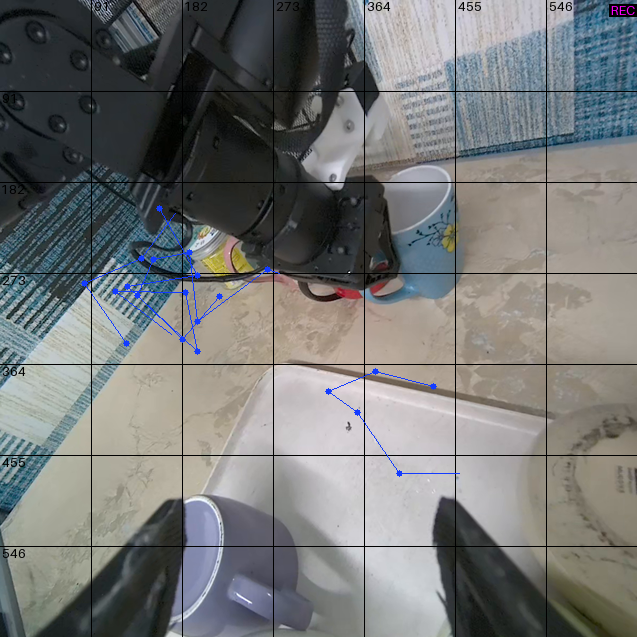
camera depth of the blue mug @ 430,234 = 30.2 cm
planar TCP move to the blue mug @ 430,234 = right 10.4 cm and up 0.9 cm
